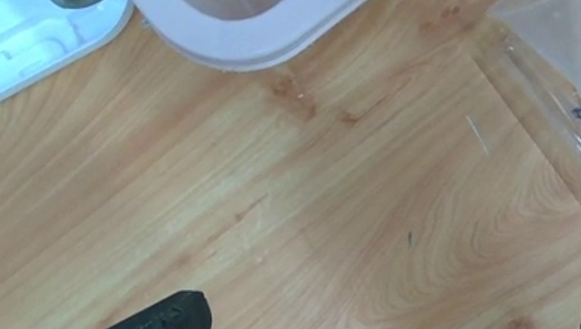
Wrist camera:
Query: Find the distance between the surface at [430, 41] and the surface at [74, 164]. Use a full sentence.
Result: The estimated distance from the surface at [74, 164] to the surface at [430, 41] is 0.193 meters.
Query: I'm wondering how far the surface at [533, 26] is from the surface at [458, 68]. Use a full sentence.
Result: The 3D distance between the surface at [458, 68] and the surface at [533, 26] comes to 0.043 meters.
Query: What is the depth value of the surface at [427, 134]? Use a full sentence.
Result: The surface at [427, 134] appears at a camera distance of 0.328 meters.
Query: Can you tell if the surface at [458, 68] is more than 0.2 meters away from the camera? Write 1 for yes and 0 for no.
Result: 1
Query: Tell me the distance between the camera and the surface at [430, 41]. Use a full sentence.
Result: The camera depth at the surface at [430, 41] is 0.326 meters.
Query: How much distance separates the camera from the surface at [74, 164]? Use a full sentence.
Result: Relative to the camera, the surface at [74, 164] sits at a depth of 0.358 meters.
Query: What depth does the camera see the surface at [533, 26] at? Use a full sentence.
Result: The camera depth at the surface at [533, 26] is 0.295 meters.
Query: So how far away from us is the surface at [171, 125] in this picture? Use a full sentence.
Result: From the lens, the surface at [171, 125] is about 0.349 meters away.
